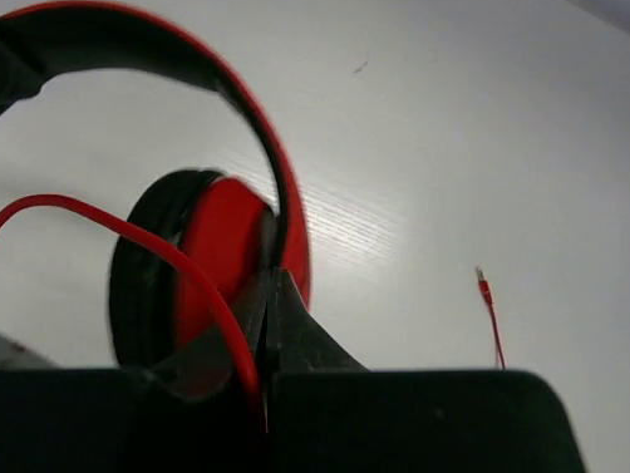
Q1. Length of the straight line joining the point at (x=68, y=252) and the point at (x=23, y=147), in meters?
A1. About 0.093 m, straight-line.

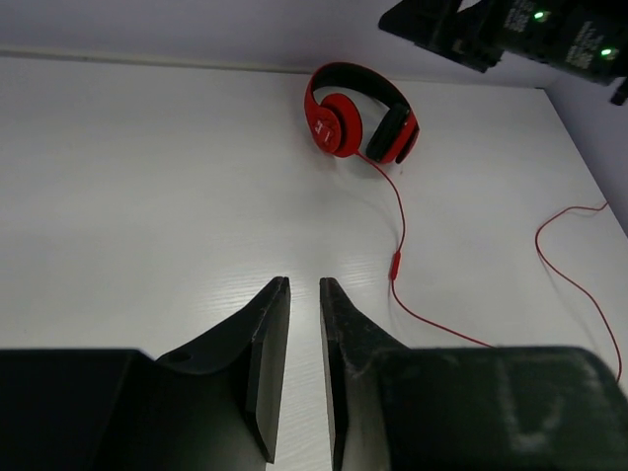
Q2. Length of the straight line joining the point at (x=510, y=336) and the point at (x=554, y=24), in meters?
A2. About 0.397 m, straight-line.

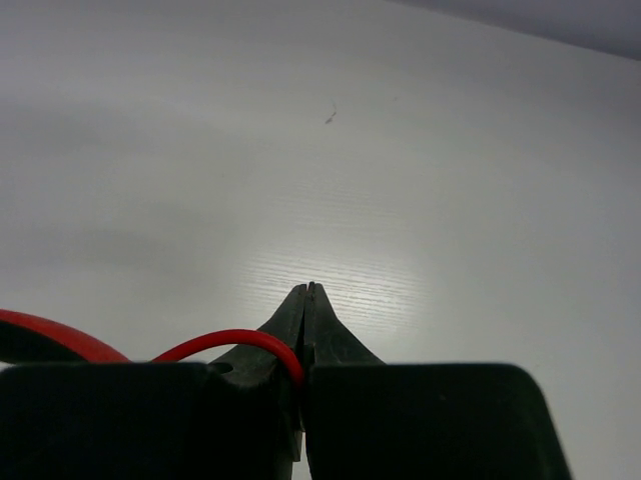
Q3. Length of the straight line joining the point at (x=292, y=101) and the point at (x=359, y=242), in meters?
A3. About 0.161 m, straight-line.

